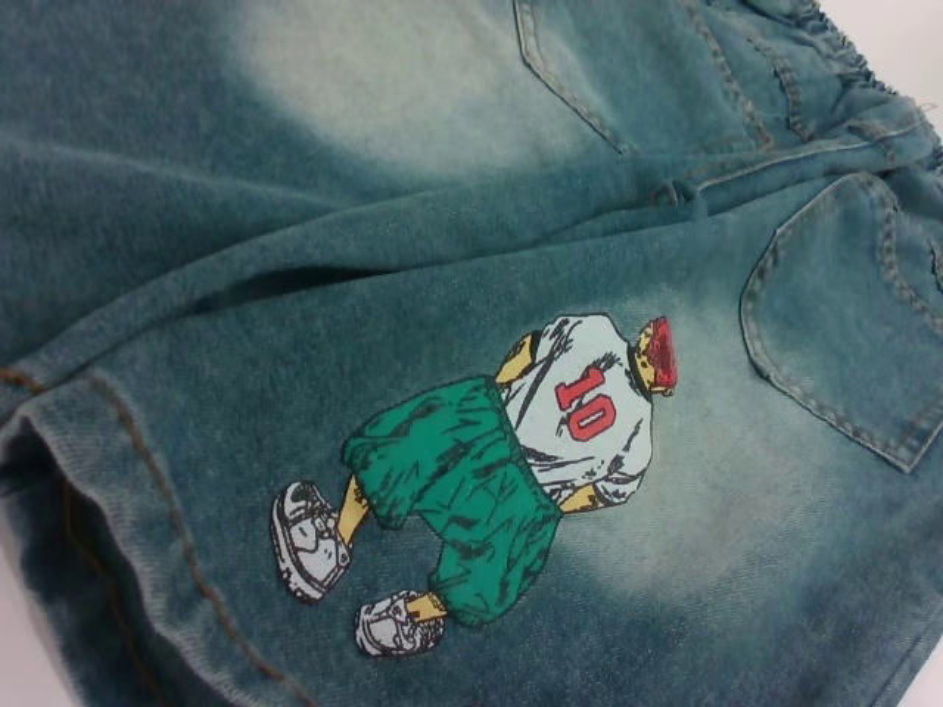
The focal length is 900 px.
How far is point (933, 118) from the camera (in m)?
0.57
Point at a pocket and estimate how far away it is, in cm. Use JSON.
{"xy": [847, 332], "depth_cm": 38.4}
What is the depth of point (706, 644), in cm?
25.6
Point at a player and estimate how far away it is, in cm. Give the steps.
Position in the image: (494, 486)
Opposite edges: (440, 386), (539, 571)
Size in pixels = √((539 - 440)² + (571 - 386)²) = 210 px
Actual size ≈ 5.6 cm
Distance = focal length · actual size / size in pixels = 900 · 5.6 / 210 = 24.0 cm
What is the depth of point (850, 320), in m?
0.39
